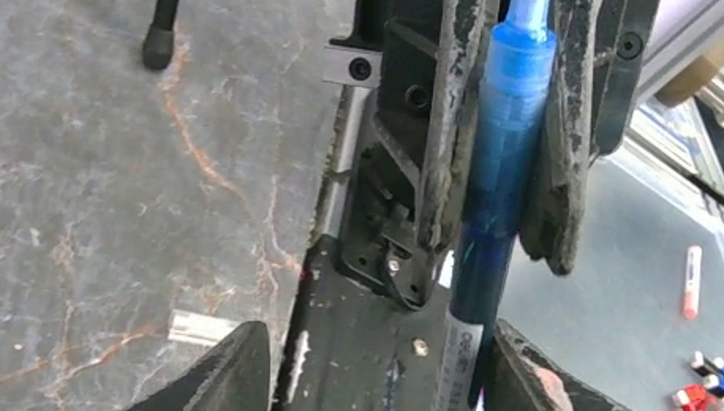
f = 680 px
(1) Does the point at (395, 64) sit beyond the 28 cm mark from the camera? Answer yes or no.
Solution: no
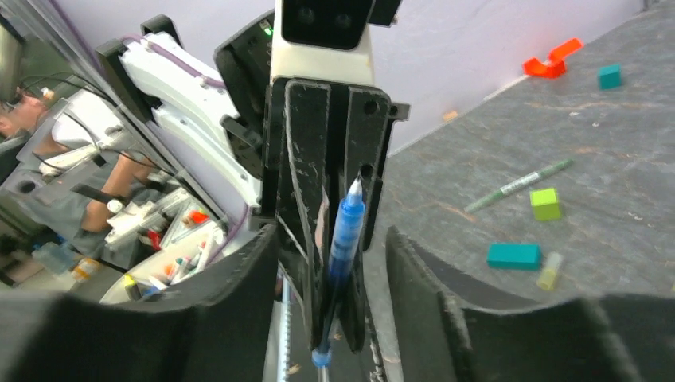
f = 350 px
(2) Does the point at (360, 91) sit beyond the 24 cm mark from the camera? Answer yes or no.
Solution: no
